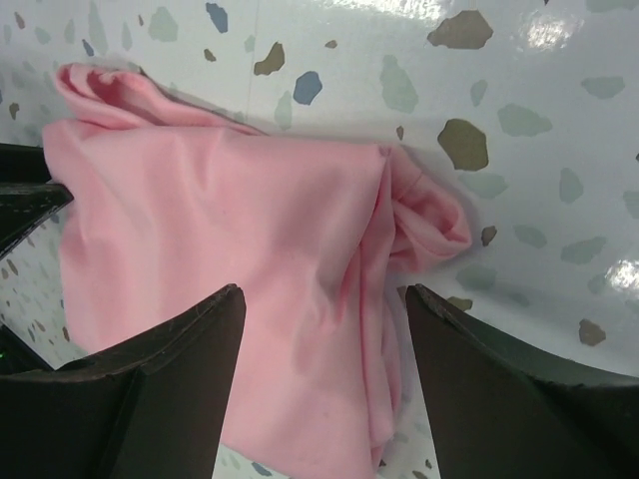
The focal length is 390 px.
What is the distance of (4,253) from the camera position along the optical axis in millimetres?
254

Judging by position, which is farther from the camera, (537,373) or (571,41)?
(571,41)

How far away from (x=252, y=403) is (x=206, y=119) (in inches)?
5.89

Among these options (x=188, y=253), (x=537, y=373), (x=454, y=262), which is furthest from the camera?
(x=188, y=253)

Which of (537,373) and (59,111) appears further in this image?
(59,111)

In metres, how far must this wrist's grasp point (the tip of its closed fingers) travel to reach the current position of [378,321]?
0.028

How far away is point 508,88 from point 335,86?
0.066 metres

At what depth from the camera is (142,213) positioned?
20.9cm

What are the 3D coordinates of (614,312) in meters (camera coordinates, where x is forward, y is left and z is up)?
(0.138, -0.102, -0.024)

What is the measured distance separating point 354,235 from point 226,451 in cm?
26.6

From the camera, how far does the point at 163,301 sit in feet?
0.734

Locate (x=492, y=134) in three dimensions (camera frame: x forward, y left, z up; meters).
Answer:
(0.138, -0.058, 0.039)

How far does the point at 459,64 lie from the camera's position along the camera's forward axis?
0.444 ft

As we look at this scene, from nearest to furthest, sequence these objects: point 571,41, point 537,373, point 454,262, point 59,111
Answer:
point 537,373 < point 571,41 < point 454,262 < point 59,111

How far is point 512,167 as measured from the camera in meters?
0.138

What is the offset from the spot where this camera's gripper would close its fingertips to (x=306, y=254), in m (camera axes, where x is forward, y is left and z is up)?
(0.019, 0.008, 0.014)

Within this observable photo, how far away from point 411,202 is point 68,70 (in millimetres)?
214

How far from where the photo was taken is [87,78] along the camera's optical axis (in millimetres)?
210

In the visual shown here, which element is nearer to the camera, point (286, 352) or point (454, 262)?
point (454, 262)

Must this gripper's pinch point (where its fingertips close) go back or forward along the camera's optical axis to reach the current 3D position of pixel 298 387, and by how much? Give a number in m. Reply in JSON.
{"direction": "forward", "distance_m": 0.029}

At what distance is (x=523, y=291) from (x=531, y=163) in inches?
1.96

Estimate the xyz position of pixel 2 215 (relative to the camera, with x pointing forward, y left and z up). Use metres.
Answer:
(0.242, 0.203, 0.019)

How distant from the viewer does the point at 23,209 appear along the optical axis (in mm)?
246

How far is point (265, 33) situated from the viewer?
0.556 feet

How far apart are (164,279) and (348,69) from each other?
14.8 centimetres

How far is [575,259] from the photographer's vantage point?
0.454 feet

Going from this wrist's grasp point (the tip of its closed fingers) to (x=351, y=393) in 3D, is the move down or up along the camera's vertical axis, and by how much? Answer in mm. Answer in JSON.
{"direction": "down", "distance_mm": 45}
